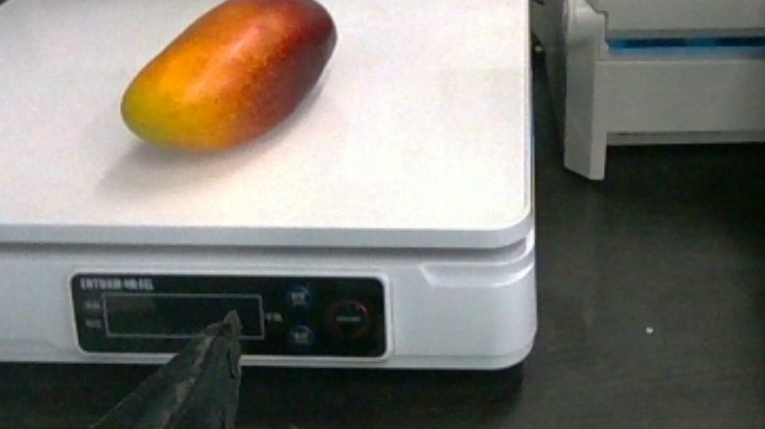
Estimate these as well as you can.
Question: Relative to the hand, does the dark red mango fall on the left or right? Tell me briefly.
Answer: Going by the photo, left.

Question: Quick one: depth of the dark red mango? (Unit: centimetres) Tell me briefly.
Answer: About 37.3 centimetres from the camera.

